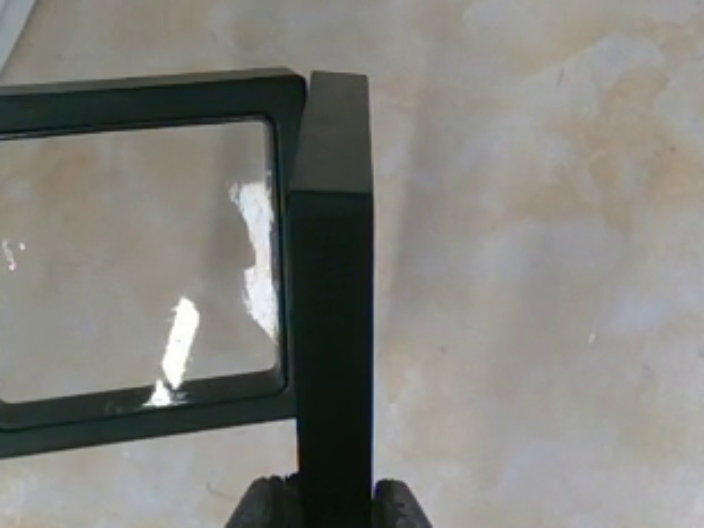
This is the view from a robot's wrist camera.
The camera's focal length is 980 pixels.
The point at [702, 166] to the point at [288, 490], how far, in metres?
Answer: about 0.178 m
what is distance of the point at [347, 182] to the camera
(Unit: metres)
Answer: about 0.120 m
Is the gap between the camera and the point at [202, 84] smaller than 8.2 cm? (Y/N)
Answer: N
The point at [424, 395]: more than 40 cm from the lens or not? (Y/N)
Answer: N
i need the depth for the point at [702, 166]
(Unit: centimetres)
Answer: about 26.5 cm
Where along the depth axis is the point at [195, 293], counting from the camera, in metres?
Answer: about 0.185 m
